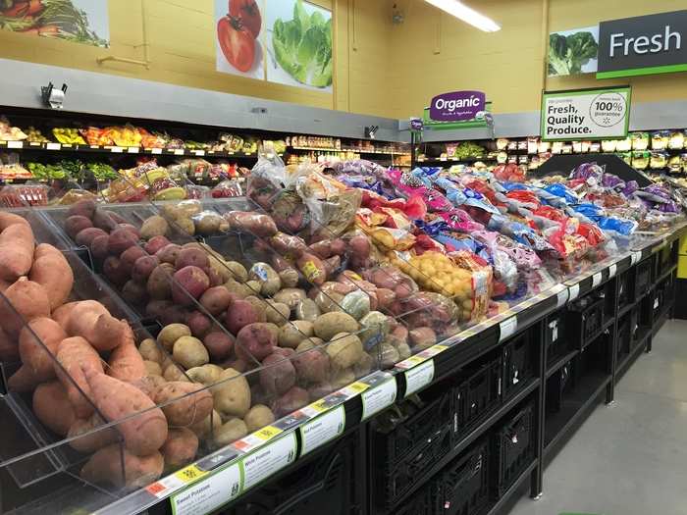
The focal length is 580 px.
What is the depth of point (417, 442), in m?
1.600
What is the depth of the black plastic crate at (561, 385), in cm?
305.5
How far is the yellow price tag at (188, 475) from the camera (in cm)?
91.8
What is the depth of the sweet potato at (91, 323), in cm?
105.6
